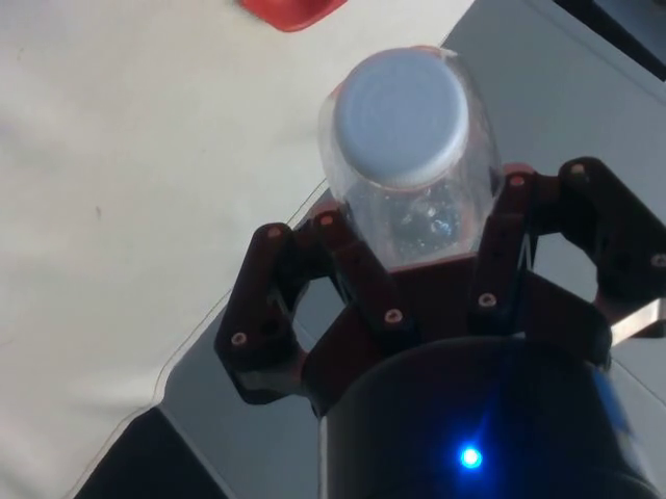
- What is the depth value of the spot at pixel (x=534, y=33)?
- 1138 mm
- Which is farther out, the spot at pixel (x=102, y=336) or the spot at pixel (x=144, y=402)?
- the spot at pixel (x=144, y=402)
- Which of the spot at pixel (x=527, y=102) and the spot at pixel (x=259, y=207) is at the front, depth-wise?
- the spot at pixel (x=259, y=207)
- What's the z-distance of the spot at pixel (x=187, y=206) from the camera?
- 529 mm
